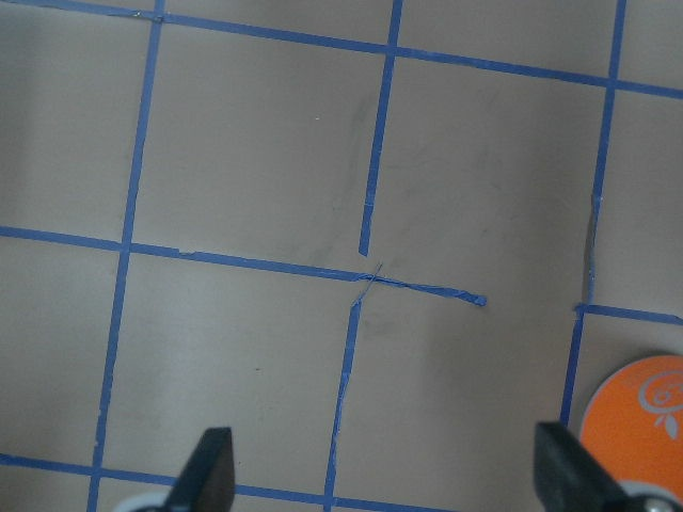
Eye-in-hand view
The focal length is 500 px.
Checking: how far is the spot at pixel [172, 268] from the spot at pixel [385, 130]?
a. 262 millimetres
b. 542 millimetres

a.

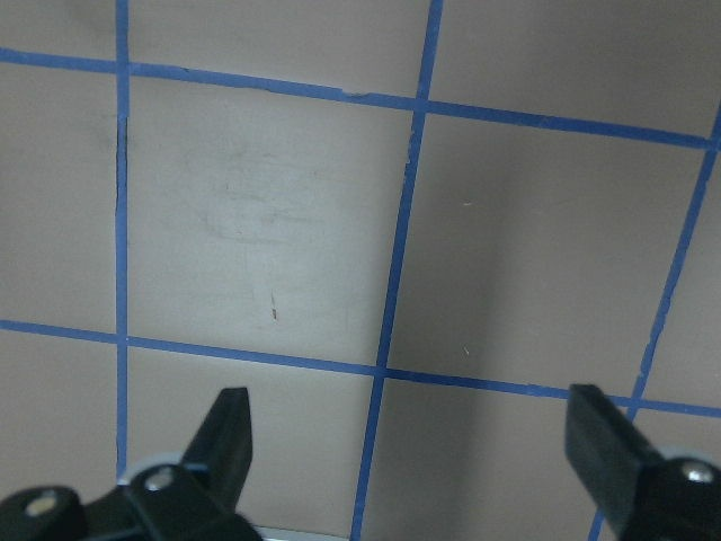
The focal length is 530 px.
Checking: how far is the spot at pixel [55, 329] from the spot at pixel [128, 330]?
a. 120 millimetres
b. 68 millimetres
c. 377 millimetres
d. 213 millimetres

b.

